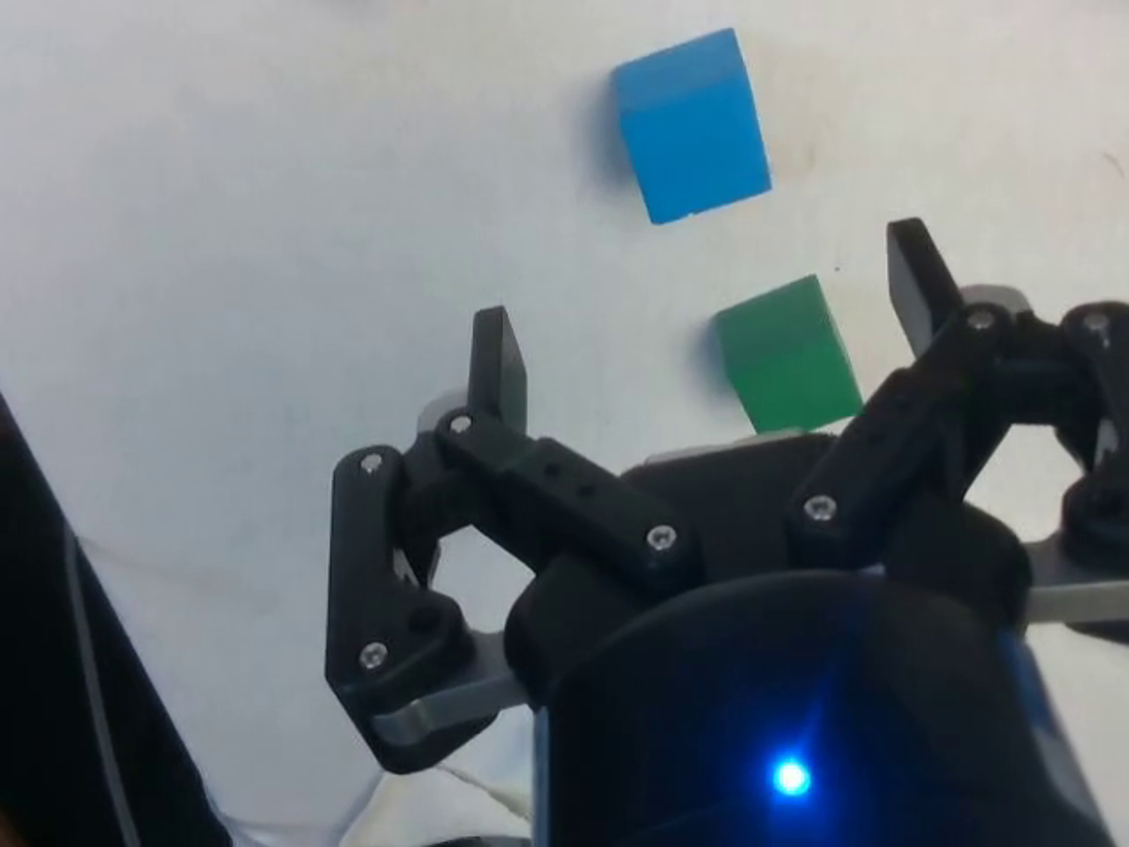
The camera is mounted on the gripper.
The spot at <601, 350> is 0.0 centimetres above the tabletop.
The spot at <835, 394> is 5.7 centimetres above the tabletop.
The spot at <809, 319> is 3.0 centimetres above the tabletop.
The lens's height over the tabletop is 44.1 centimetres.
